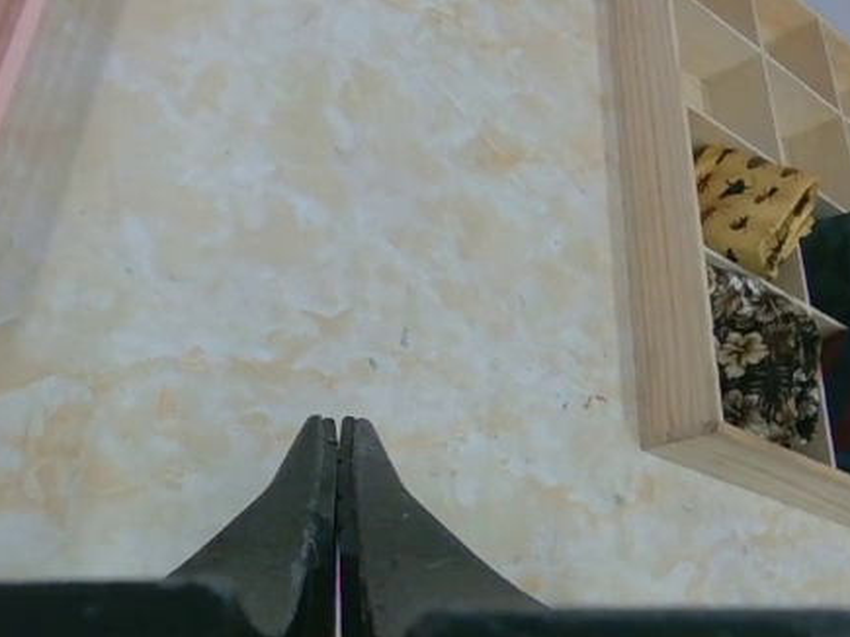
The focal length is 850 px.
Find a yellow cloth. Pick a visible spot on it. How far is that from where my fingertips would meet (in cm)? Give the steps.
Where the fingertips would meet: pixel (336, 436), depth ≈ 14.9 cm
Yellow cloth: pixel (757, 198), depth ≈ 51.5 cm
Ahead = object depth − fingertip depth = 51.5 − 14.9 = 36.6 cm
Right of the fingertips ≈ 25.9 cm
Down from the fingertips ≈ -9.8 cm
Total distance = √(ahead² + right² + down²) = √(36.6² + 25.9² + (-9.8)²) = 45.9 cm
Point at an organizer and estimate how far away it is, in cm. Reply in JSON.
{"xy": [745, 77], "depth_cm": 63.7}
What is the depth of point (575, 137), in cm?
54.0
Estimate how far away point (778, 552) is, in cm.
51.6
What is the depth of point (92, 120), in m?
0.346
